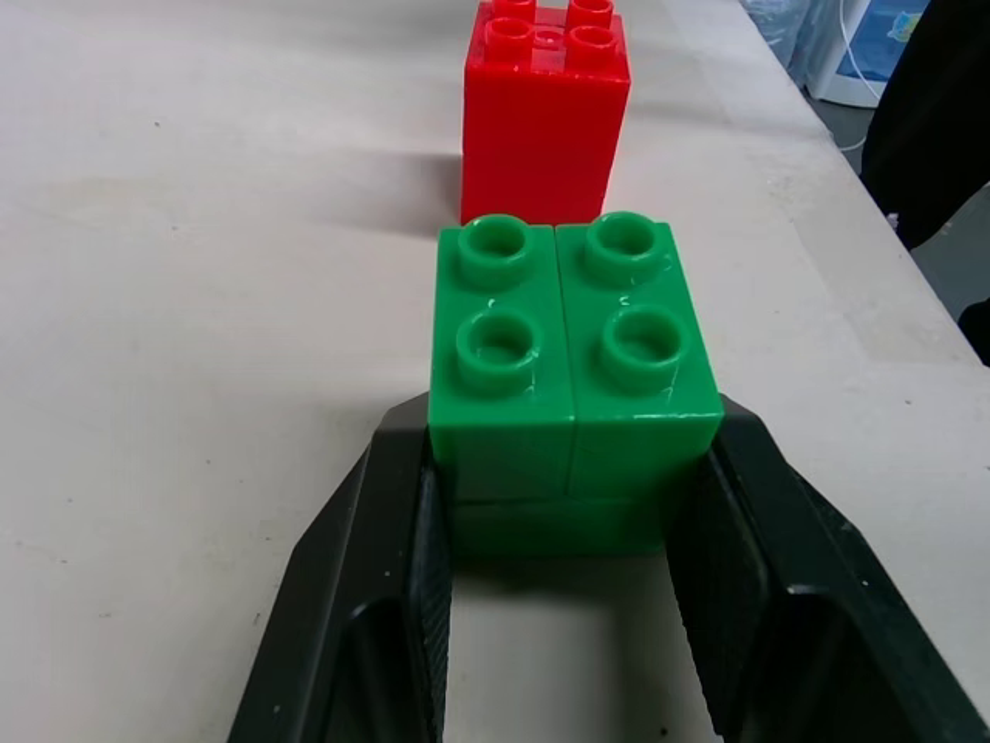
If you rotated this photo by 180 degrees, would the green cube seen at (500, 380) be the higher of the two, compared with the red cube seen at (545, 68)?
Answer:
yes
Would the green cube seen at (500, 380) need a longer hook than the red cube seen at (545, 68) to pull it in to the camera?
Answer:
no
